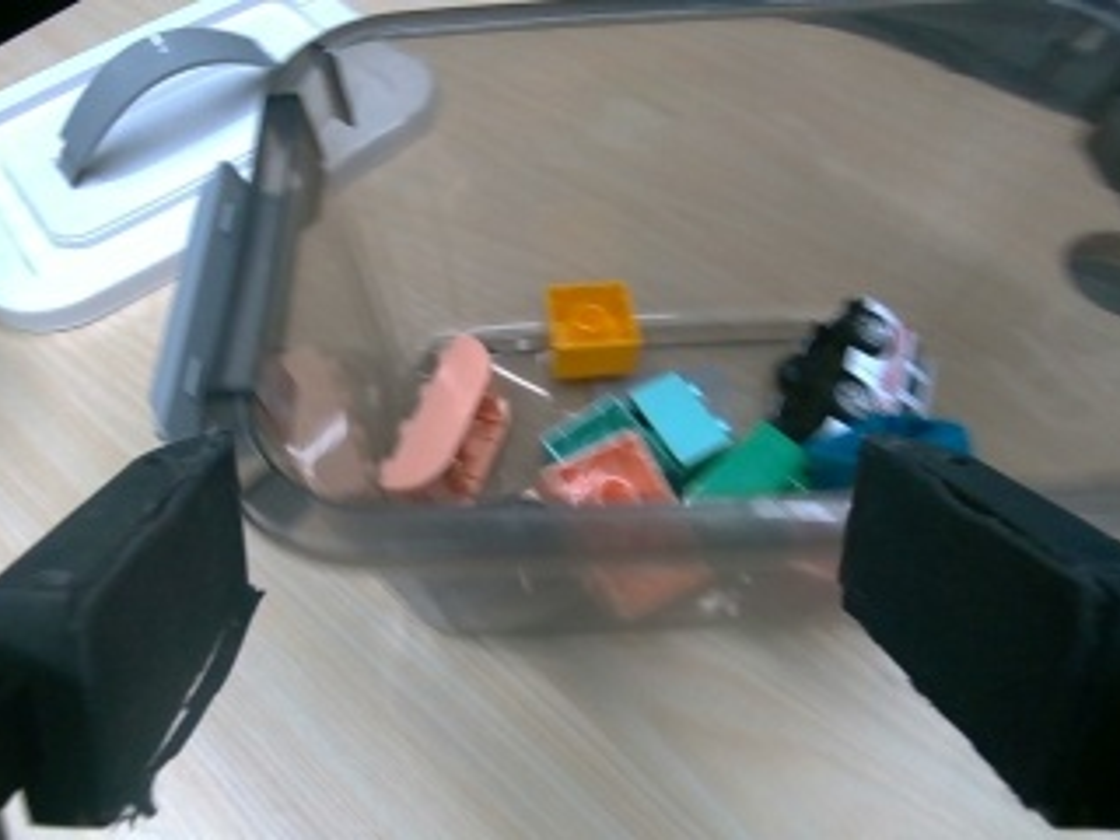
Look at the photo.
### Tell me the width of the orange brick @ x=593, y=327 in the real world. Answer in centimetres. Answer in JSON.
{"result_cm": 3.4}

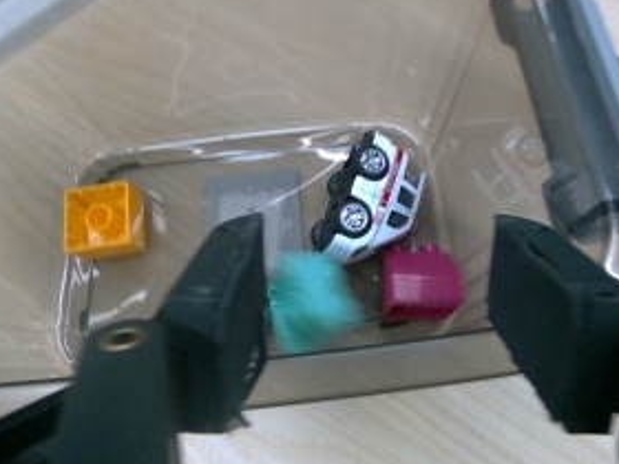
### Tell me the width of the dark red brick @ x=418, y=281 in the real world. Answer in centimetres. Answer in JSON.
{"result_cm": 3.4}

